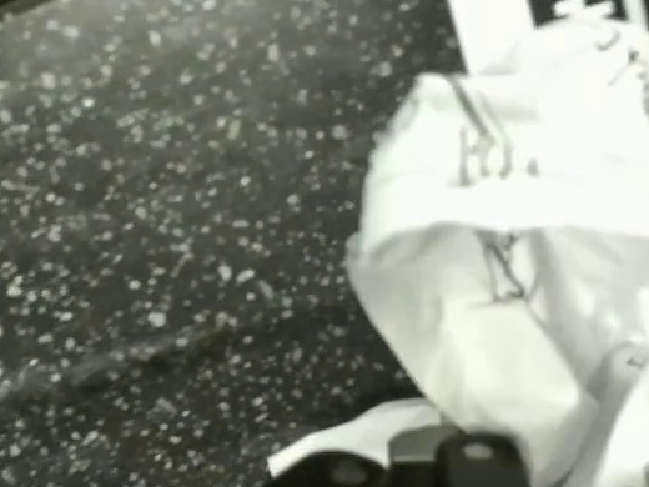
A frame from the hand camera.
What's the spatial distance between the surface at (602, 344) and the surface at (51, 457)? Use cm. I get 14.7 cm.
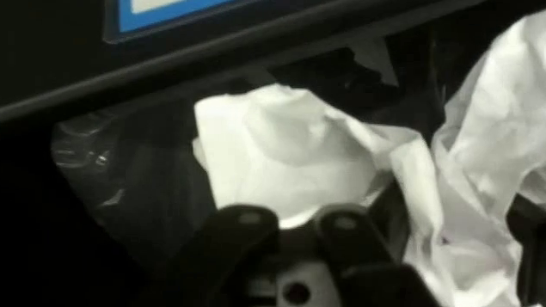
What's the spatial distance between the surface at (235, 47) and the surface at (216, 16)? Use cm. I get 2.0 cm.
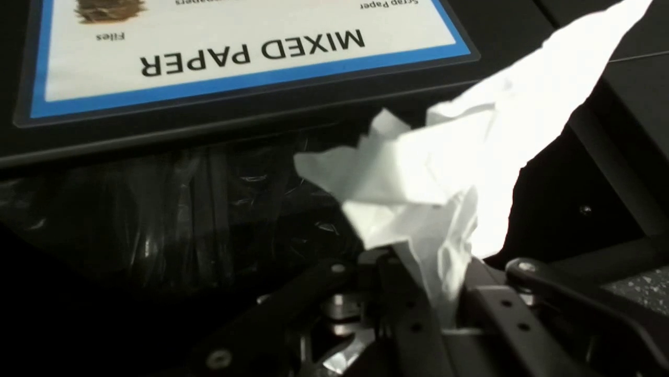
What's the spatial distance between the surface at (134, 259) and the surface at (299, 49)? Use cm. I get 34.0 cm.
